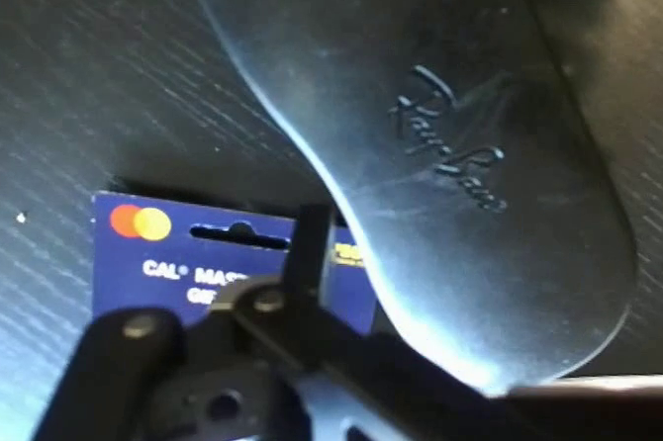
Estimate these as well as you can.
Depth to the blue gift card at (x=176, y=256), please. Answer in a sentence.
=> The blue gift card at (x=176, y=256) appears at a camera distance of 23.6 centimeters.
